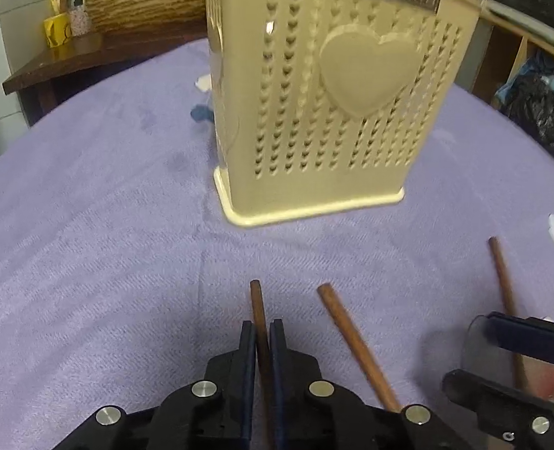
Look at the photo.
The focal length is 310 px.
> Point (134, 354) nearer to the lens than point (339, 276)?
Yes.
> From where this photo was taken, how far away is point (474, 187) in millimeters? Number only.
251
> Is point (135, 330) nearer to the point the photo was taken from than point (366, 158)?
Yes.
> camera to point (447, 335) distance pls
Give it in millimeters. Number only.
148
